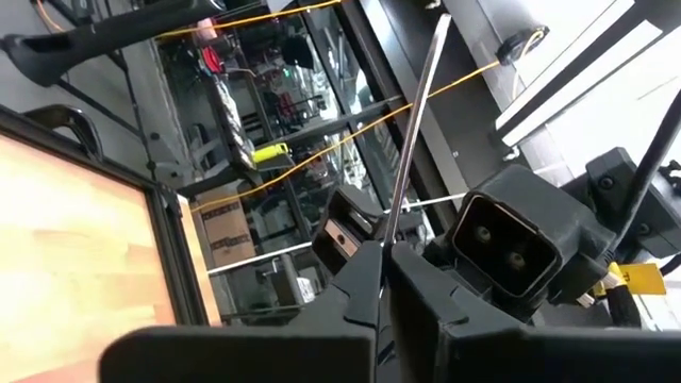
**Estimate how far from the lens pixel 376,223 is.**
Roughly 8.2 in from the viewpoint.

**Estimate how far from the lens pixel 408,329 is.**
Roughly 3.1 in from the viewpoint.

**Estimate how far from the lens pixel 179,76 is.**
Roughly 144.6 in from the viewpoint.

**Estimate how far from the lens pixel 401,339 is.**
Roughly 3.3 in from the viewpoint.

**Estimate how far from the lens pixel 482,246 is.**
Roughly 6.8 in from the viewpoint.

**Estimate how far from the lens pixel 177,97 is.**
Roughly 141.3 in from the viewpoint.

